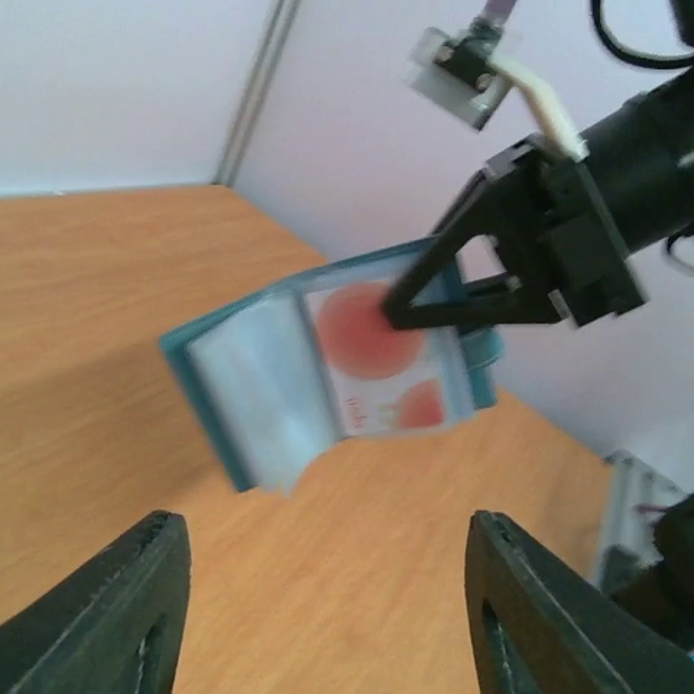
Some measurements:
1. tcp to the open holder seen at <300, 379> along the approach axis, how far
0.187m ahead.
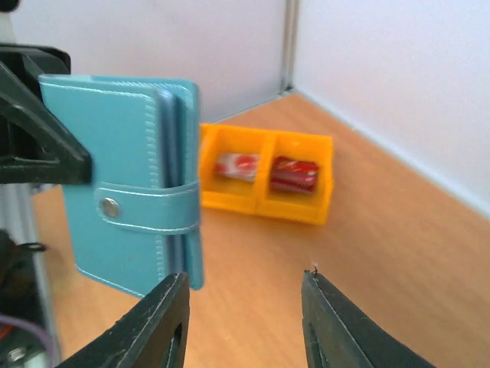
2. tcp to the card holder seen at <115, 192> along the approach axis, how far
0.049m ahead.
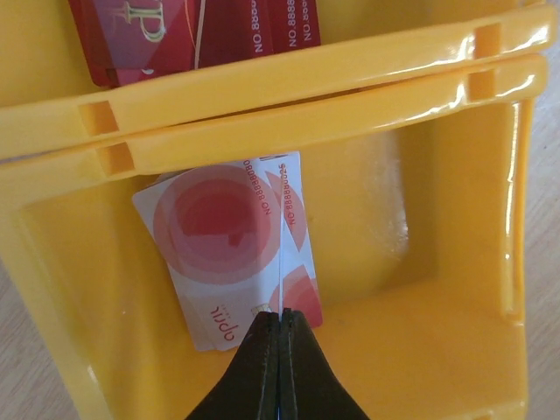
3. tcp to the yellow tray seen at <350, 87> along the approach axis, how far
0.015m ahead.
